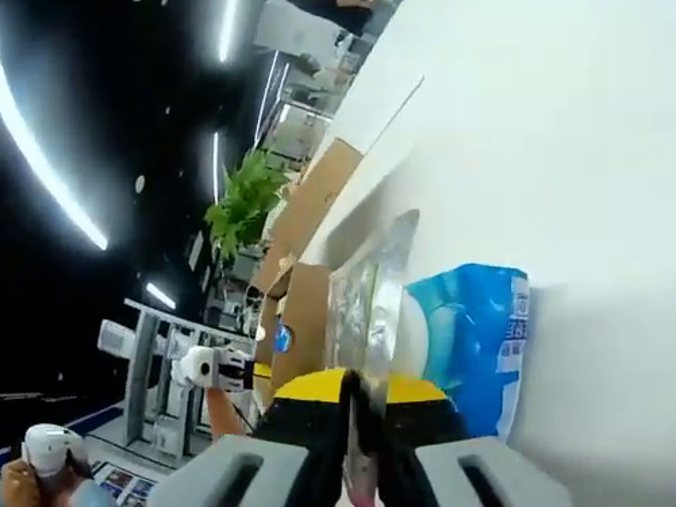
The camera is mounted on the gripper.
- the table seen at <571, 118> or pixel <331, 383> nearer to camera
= pixel <331, 383>
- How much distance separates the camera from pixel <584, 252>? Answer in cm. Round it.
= 12
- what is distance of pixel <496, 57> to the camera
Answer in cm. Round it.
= 22
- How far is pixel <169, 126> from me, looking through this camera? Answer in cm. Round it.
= 287
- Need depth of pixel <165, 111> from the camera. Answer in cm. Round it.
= 262
